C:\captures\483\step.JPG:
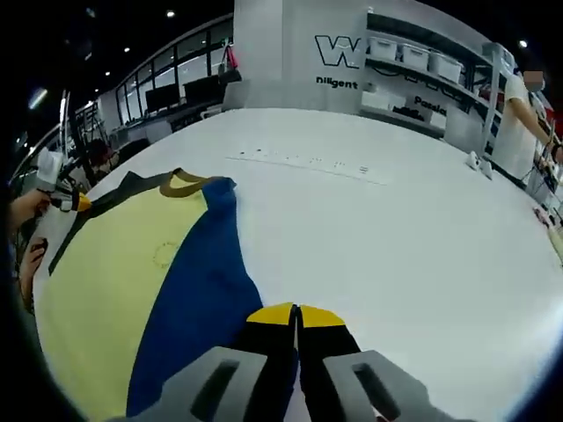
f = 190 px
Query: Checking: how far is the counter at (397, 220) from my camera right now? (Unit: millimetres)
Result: 199
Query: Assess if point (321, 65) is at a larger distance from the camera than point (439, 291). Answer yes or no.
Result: Yes.
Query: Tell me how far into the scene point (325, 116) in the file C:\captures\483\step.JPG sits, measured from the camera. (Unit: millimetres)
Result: 636
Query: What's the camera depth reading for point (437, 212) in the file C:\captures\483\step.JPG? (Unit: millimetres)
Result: 212
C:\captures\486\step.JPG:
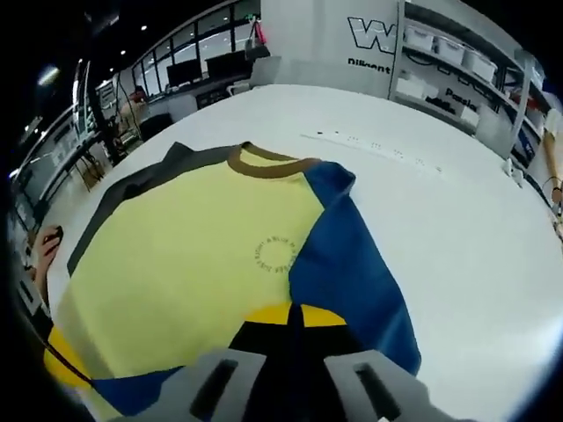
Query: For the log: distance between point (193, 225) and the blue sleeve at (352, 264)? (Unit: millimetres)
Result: 153
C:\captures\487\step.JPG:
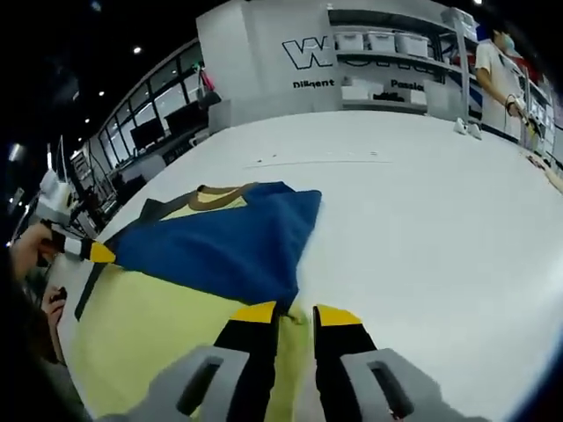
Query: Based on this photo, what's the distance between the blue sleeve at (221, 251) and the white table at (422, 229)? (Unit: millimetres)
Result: 208
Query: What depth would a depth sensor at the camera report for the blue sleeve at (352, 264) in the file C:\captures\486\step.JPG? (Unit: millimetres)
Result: 133
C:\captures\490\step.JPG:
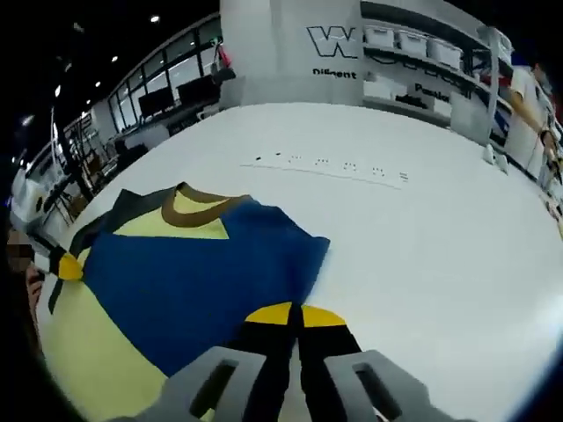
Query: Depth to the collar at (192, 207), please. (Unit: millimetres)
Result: 200
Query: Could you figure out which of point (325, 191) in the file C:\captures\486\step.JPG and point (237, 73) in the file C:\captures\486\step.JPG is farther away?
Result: point (237, 73) in the file C:\captures\486\step.JPG
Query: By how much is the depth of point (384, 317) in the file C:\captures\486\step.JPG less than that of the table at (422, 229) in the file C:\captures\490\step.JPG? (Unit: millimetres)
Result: 63
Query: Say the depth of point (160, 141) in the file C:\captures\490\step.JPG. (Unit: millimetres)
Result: 1505
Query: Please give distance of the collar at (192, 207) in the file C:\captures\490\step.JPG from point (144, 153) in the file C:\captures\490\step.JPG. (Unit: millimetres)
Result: 2346
